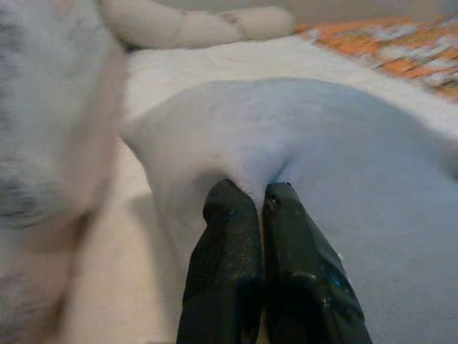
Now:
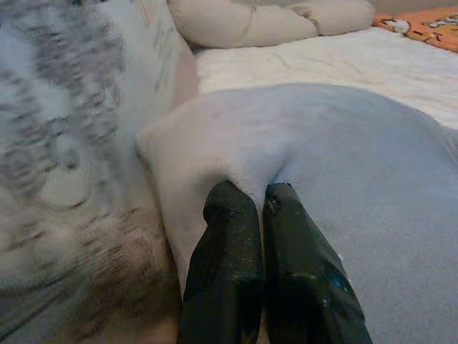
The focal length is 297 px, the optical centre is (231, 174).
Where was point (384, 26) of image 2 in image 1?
[302, 34]
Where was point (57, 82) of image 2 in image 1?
out of view
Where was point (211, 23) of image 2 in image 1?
[143, 24]
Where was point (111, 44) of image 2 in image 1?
[8, 26]
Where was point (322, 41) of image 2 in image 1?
[249, 46]
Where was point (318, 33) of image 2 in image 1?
[244, 38]
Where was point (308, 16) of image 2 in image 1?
[236, 23]
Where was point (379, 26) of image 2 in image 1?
[299, 33]
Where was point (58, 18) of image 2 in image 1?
out of view
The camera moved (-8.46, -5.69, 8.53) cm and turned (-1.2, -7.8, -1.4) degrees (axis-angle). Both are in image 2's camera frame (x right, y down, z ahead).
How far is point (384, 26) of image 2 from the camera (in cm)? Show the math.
In image 1: (302, 34)
Lens distortion: small
Without the rotation = (302, 34) rotated by (1.2, 7.8, 1.4) degrees = (351, 22)
Shift in x = 351 - 384 = -33 px
Pixels from centre = 351 - 231 = 120 px
Depth = (focal length * move right - pixels from centre * move ahead) / shift = (297 * (-8.46) - 120 * 8.53) / (-33) = (-2512.62 - 1023.6) / (-33) = -3536.22 / (-33) = 107.2 cm
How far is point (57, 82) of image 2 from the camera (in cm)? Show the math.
In image 1: out of view, so can't triangulate
Estimated depth ≈ 15.8 cm
